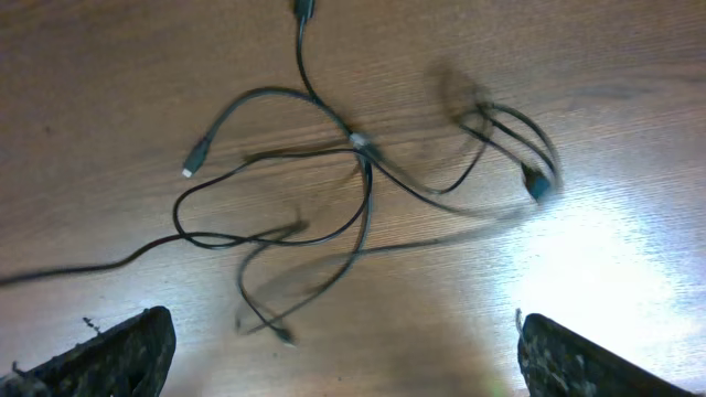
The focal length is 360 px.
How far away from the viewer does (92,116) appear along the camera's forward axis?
317 mm

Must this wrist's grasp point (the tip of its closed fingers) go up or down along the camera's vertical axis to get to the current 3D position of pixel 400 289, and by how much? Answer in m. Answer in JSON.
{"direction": "down", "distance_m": 0.054}

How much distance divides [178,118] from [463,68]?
0.801ft

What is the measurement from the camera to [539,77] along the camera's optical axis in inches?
11.02

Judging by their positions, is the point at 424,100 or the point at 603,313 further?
the point at 603,313

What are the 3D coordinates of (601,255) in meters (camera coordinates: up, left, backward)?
(-0.052, -0.227, -0.320)

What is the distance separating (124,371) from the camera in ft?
0.243

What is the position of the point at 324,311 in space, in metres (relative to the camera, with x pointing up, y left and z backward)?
(-0.114, 0.025, -0.359)

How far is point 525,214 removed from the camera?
31.4 cm

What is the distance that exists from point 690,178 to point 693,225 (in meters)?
0.044

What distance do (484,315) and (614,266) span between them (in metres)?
0.124

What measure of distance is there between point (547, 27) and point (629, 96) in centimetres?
8.6

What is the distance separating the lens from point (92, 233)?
1.157ft

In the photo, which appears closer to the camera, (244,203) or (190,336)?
(244,203)

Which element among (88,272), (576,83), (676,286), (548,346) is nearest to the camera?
(548,346)

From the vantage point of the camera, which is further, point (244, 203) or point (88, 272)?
point (88, 272)

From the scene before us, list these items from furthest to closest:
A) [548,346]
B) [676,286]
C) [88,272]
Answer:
[88,272] → [676,286] → [548,346]

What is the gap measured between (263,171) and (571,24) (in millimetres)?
273

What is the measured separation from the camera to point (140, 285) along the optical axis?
36.7cm

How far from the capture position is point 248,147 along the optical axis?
0.314 metres

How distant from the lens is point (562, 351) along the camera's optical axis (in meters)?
0.076

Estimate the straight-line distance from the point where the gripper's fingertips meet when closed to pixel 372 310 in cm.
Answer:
27.2

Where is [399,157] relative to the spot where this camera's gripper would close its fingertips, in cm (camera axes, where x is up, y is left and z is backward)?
(7.0, -4.3, -21.2)

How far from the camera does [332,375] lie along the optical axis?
38.3 centimetres

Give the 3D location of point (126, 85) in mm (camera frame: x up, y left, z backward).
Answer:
(97, 193, -306)

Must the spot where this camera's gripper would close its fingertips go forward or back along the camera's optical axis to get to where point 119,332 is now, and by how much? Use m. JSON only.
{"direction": "back", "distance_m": 0.018}

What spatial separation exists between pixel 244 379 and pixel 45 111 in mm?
329
